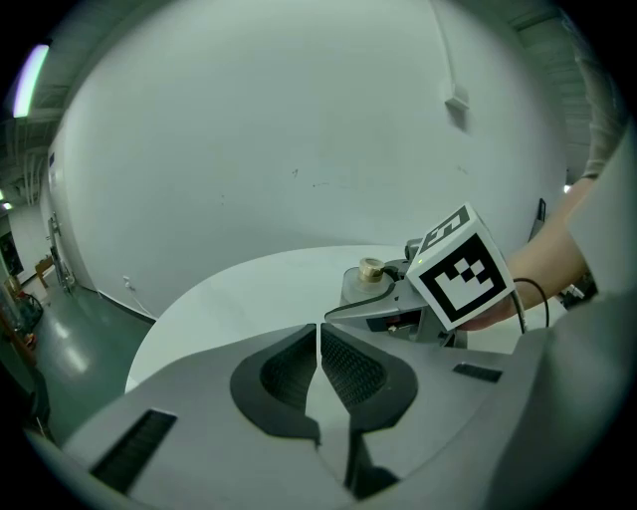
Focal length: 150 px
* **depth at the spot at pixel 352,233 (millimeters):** 491
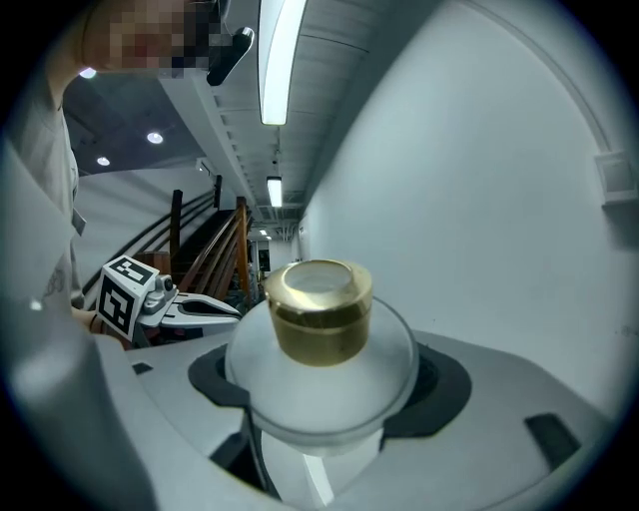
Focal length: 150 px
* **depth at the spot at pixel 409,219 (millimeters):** 561
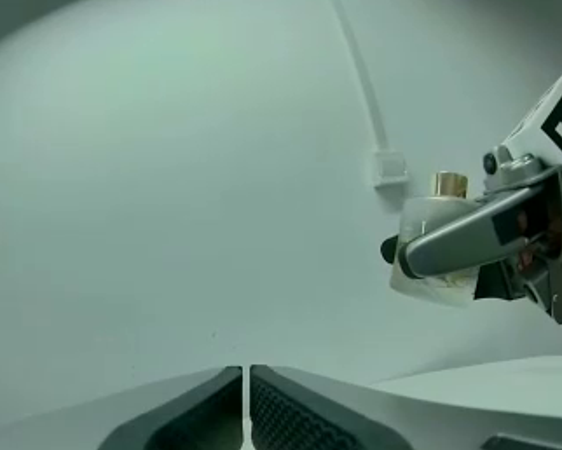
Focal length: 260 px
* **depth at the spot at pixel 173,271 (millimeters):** 637
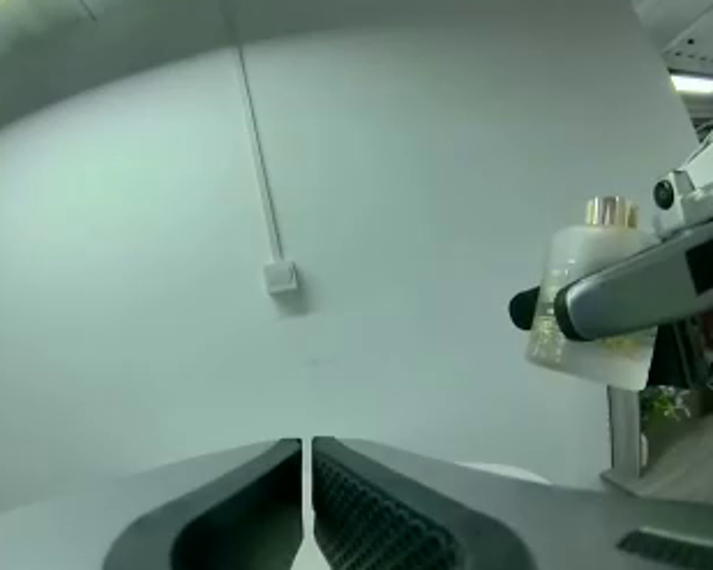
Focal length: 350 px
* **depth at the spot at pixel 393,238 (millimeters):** 1031
